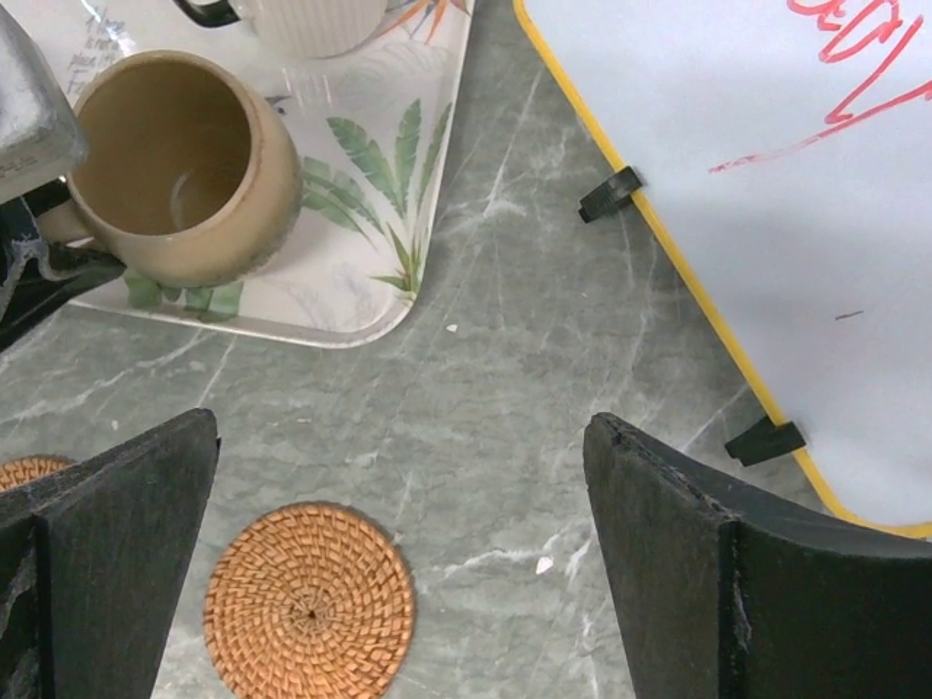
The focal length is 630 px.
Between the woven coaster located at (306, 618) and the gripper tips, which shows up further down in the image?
The woven coaster located at (306, 618) is further down in the image.

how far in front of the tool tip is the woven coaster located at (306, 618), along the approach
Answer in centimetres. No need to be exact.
About 2 centimetres, forward only.

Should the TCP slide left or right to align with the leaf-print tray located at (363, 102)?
Hmm, left.

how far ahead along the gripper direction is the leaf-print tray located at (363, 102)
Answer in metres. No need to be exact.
0.26 metres more.

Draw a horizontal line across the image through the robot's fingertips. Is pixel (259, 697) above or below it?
In the image, pixel (259, 697) is below the robot's fingertips.

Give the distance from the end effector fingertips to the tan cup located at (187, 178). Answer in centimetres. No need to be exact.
About 25 centimetres.

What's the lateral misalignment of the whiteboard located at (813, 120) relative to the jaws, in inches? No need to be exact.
7 inches to the right, more or less.

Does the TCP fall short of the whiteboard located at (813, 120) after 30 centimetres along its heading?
no

